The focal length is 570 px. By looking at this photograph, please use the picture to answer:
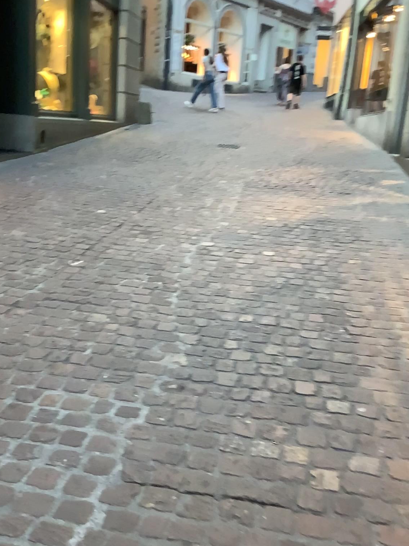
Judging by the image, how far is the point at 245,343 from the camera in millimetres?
2664

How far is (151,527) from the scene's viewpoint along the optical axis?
1.55 m

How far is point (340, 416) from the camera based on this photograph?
83.2 inches

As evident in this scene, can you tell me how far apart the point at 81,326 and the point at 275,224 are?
2.44 meters

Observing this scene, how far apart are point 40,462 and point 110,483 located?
0.80 feet

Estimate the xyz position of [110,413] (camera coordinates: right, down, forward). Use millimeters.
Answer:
(-336, 504, 2062)

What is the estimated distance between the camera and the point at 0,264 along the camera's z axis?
3.52 meters

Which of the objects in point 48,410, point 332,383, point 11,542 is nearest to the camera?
point 11,542

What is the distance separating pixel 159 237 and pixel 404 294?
180 centimetres

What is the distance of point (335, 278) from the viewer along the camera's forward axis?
357 cm

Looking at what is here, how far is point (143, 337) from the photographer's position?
8.75 feet

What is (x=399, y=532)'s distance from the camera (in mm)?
1569

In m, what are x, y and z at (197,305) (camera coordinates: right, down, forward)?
(-0.04, 0.17, 3.08)

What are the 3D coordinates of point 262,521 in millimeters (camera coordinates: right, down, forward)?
(160, 690, 1586)

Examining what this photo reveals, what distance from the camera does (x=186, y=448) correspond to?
1885 millimetres

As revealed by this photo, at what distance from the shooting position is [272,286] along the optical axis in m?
3.40

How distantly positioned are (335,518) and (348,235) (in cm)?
320

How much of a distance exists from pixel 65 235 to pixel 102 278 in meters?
0.96

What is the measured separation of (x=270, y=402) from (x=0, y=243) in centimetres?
250

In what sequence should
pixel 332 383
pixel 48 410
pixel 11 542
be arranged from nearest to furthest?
pixel 11 542 < pixel 48 410 < pixel 332 383

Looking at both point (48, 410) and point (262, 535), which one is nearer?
point (262, 535)

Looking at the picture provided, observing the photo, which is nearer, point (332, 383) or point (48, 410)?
point (48, 410)
